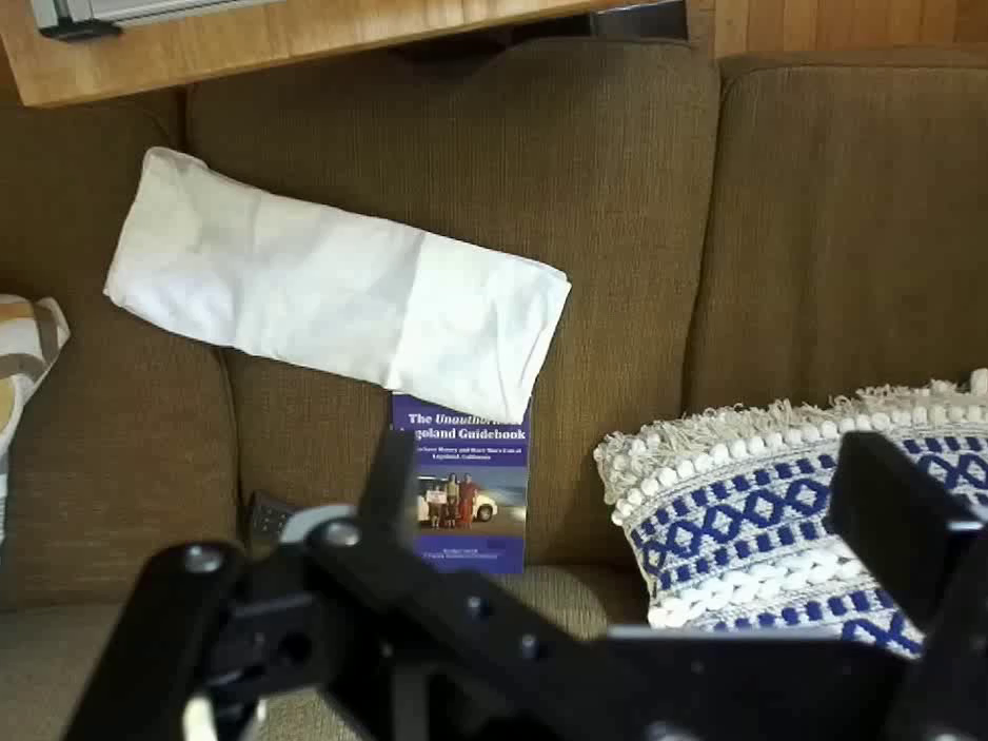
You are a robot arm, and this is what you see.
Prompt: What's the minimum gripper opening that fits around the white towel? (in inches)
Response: 7.0 inches.

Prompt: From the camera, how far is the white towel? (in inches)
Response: 31.9 inches.

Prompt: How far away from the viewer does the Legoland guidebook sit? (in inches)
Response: 35.3 inches.

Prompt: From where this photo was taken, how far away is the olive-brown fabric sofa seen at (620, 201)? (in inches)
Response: 30.9 inches.

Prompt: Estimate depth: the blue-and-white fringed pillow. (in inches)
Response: 30.0 inches.

